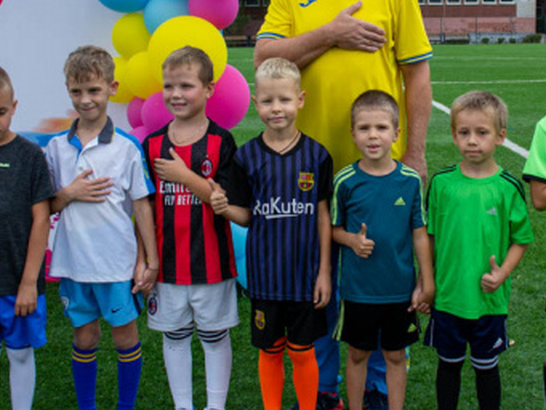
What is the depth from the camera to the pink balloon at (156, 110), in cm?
444.1
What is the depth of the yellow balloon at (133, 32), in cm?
489.8
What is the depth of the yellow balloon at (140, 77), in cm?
455.7
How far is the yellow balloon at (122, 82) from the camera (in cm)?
481.2
